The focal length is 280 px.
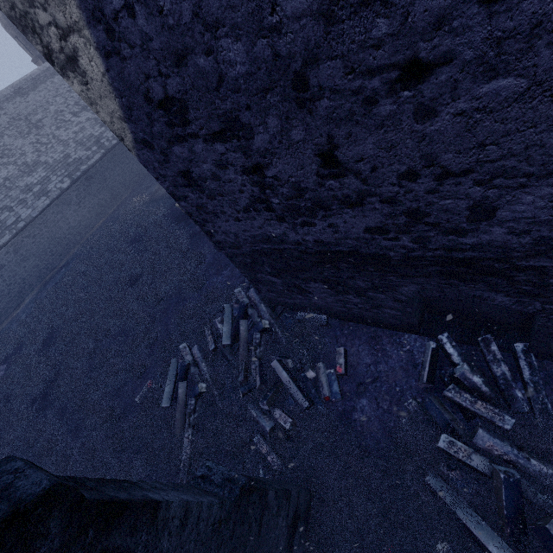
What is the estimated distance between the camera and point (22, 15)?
295 centimetres

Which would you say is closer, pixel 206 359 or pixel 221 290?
pixel 206 359

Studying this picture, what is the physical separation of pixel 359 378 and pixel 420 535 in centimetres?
214

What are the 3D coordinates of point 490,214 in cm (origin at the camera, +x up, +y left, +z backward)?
(55, -189, -245)

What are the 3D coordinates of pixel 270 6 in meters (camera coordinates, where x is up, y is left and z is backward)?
(1.83, 0.04, -1.88)

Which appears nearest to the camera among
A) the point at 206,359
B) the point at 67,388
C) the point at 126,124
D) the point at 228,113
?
the point at 228,113

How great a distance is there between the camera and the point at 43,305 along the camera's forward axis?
14.1m

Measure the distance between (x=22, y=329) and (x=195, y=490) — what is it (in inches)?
653

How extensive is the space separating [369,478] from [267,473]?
162 centimetres

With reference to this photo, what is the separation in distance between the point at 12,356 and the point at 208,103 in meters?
15.1

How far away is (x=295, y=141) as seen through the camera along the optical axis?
8.78ft

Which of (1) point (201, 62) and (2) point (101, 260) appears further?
(2) point (101, 260)

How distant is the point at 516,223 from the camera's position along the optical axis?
2.41 meters

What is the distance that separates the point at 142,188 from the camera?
67.4ft

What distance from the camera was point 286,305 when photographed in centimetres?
663

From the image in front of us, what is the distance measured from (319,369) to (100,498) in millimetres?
4160

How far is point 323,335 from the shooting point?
5953mm

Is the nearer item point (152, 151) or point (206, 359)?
point (152, 151)

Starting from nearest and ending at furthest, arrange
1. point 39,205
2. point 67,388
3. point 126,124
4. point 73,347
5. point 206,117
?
1. point 206,117
2. point 126,124
3. point 67,388
4. point 73,347
5. point 39,205

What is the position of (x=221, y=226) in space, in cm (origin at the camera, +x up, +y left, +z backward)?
(87, 96, -482)

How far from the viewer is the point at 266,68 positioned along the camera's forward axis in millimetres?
2230

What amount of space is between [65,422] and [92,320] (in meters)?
3.73

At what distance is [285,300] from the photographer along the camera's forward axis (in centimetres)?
636
